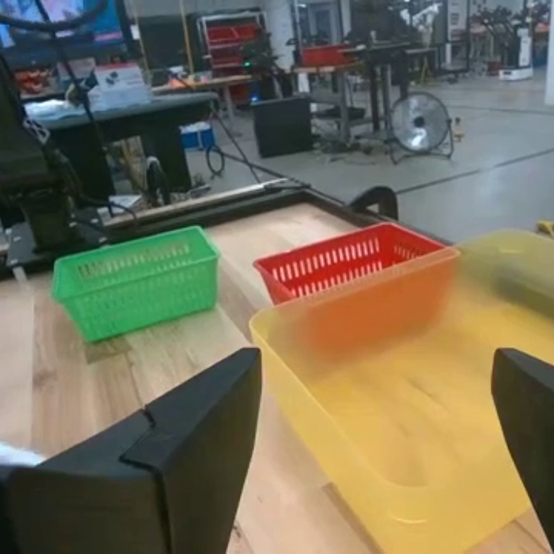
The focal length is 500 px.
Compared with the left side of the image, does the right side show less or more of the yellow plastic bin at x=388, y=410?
more
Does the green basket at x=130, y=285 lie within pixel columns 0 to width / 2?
yes
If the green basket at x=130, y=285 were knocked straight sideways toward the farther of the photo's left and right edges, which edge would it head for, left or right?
right
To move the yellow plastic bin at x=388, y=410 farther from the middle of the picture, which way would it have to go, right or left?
right
